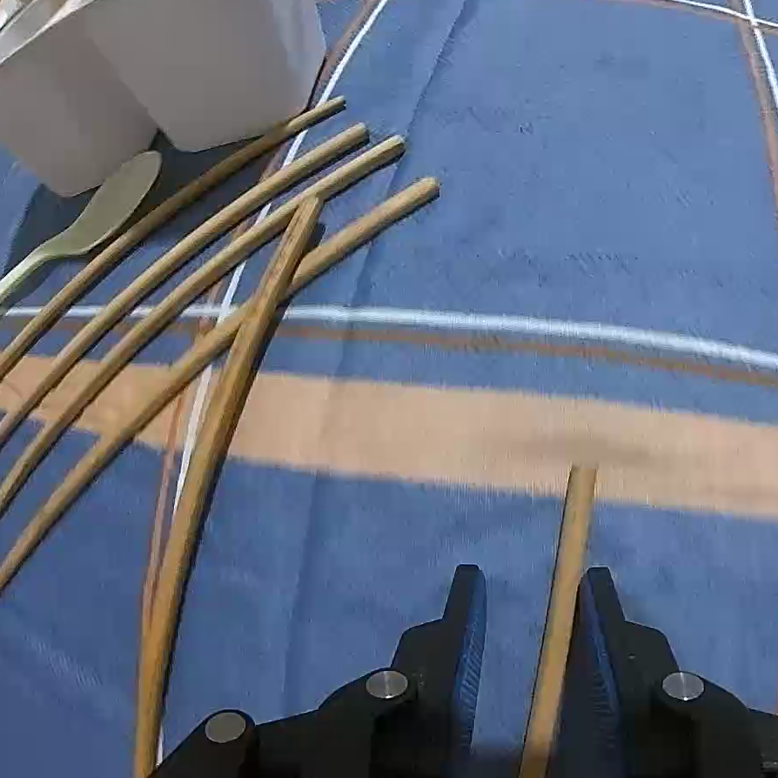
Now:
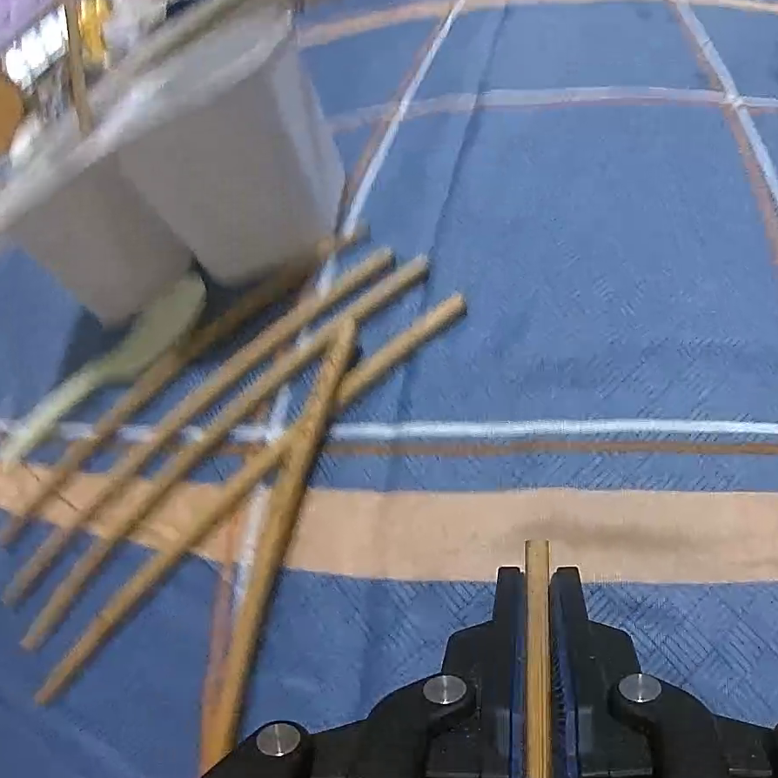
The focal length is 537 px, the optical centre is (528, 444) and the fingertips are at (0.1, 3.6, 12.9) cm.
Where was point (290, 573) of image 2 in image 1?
[235, 462]
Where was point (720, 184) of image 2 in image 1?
[722, 99]
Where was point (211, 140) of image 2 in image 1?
[181, 4]
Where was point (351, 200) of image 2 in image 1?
[328, 75]
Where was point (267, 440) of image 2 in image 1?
[218, 320]
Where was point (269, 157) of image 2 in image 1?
[241, 23]
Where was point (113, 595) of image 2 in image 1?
[56, 486]
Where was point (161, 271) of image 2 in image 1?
[123, 144]
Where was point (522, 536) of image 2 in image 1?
[476, 438]
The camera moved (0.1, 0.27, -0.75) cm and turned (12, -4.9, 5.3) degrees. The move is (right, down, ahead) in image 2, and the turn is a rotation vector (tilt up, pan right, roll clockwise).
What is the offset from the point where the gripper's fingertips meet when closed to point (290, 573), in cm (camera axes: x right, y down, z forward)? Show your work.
Match in image 1: (235, 462)
Lens distortion: too large to triangulate
Estimated depth ≈ 14.8 cm
Right of the camera ≈ -7.2 cm
Down from the camera ≈ 3.9 cm
From the fingertips = (right, down, depth) - fingertips = (-7.2, 3.9, 14.8) - (0.1, 3.6, 12.9) = (-7.3, 0.3, 1.9) cm
Between the fingers? no
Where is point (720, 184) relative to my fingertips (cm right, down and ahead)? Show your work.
Match in image 1: (722, 99)
Lens distortion: too large to triangulate
Estimated depth ≈ 20.0 cm
Right of the camera ≈ 8.2 cm
Down from the camera ≈ -11.2 cm
From the fingertips = (right, down, depth) - fingertips = (8.2, -11.2, 20.0) - (0.1, 3.6, 12.9) = (8.1, -14.8, 7.1) cm
Between the fingers? no
